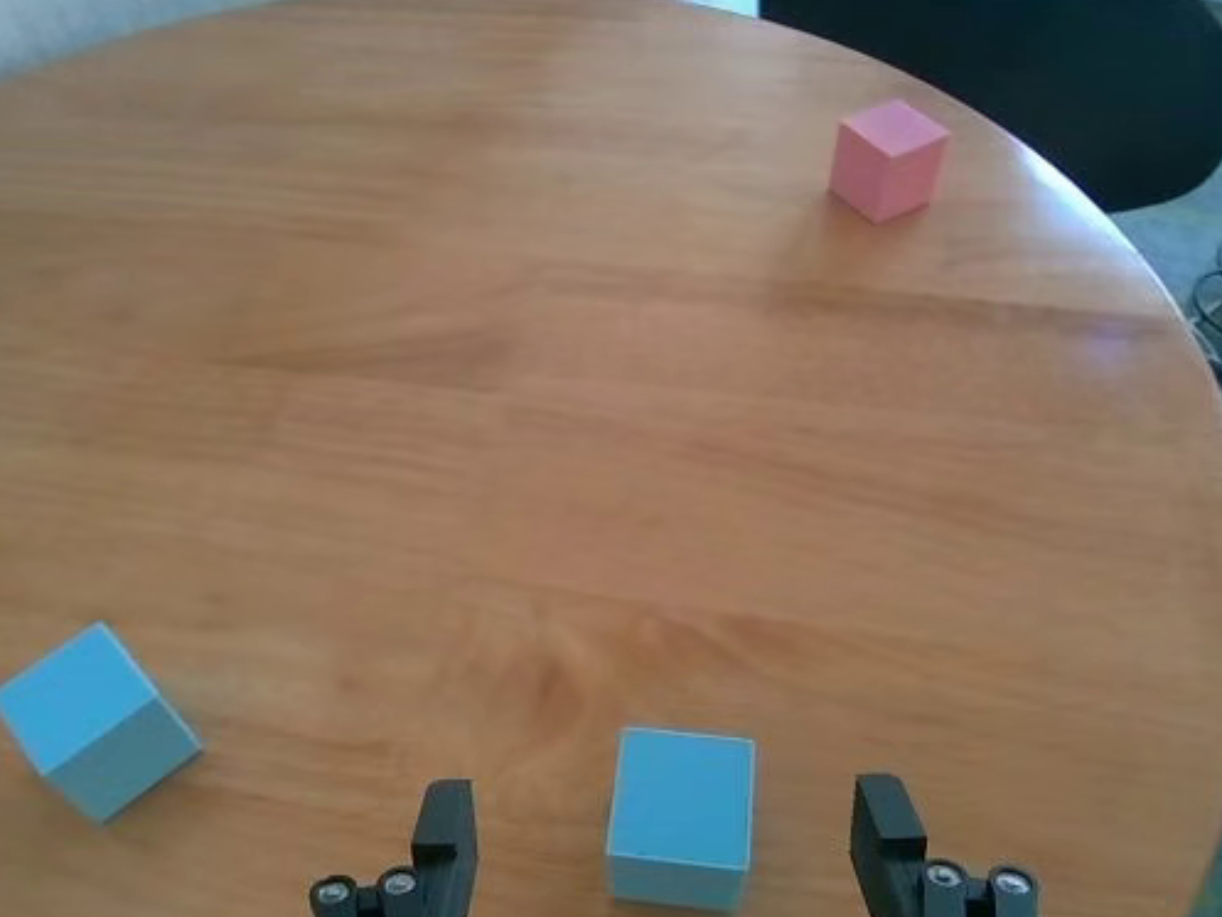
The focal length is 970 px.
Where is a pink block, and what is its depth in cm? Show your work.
Pixel: (891, 146)
Edge pixels: (871, 220), (901, 100)
Size in the image = √((901 − 871)² + (220 − 100)²) = 124 px
Real size ≈ 4.8 cm
Depth = focal length × real size / size in the image = 970 × 4.8 / 124 = 37.5 cm
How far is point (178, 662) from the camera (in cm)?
27.1
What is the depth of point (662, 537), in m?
0.293
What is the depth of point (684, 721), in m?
0.256
